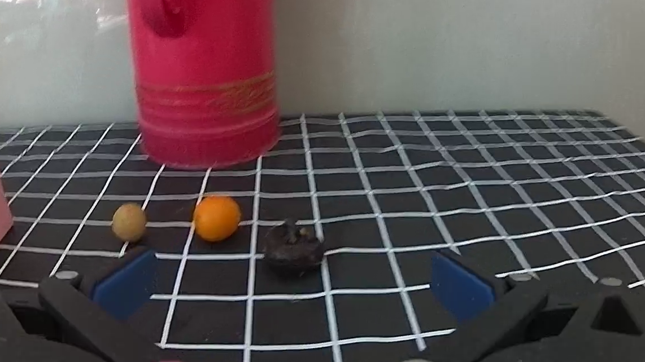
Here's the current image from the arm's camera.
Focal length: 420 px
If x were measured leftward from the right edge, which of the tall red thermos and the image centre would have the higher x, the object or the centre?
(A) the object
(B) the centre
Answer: (A)
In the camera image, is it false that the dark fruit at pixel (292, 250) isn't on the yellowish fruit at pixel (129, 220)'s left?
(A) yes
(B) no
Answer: (B)
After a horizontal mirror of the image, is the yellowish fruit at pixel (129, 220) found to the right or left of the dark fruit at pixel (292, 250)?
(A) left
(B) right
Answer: (B)
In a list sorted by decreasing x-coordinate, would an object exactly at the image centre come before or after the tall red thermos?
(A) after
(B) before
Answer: (B)
